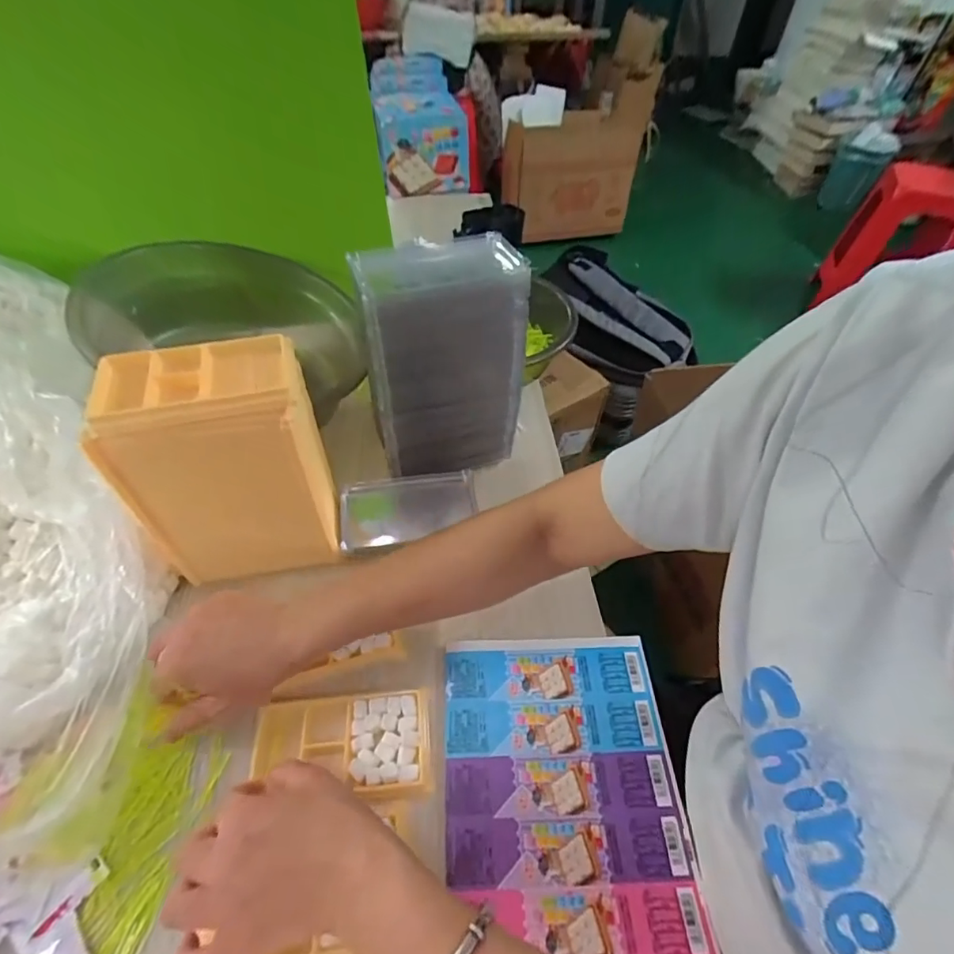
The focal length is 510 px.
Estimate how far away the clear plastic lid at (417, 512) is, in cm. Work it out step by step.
Edge pixels: (339, 521), (476, 500)
Physical size ≈ 15.4 cm
Size in the image = √((476 − 339)² + (521 − 500)²) = 139 px
Depth = focal length × physical size / size in the image = 510 × 15.4 / 139 = 56.5 cm
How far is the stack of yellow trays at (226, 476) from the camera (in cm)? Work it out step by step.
Edge pixels: (89, 459), (327, 459)
Physical size ≈ 20.0 cm
Size in the image = 327 − 89 = 238 px
Depth = focal length × physical size / size in the image = 510 × 20.0 / 238 = 42.9 cm
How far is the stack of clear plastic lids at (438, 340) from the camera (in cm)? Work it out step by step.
Edge pixels: (431, 243), (431, 474)
Physical size ≈ 22.9 cm
Size in the image = 474 − 243 = 231 px
Depth = focal length × physical size / size in the image = 510 × 22.9 / 231 = 50.6 cm
